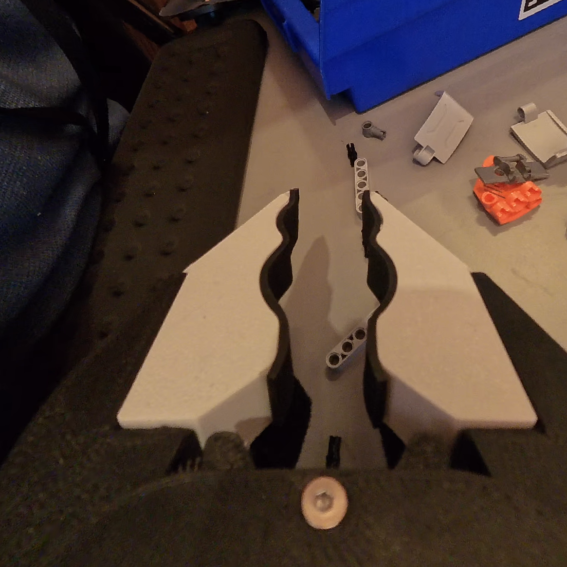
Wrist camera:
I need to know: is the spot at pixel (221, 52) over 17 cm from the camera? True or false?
true

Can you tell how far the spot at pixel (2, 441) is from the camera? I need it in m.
0.196 m

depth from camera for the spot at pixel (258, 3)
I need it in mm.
343 mm

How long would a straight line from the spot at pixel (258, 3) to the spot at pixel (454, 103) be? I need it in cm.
25.0 cm

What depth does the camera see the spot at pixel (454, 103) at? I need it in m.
0.199 m

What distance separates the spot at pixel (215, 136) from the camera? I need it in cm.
25.3 cm

